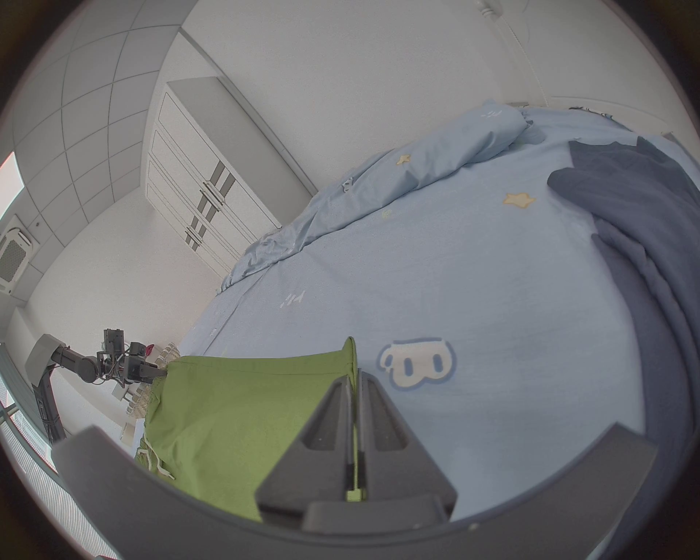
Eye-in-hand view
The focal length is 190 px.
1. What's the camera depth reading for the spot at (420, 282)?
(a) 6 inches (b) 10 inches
(a) 6 inches
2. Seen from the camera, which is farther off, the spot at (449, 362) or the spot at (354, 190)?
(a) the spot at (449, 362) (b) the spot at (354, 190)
(b) the spot at (354, 190)
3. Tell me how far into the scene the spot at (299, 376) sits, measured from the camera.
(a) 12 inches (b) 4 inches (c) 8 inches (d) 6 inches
(d) 6 inches
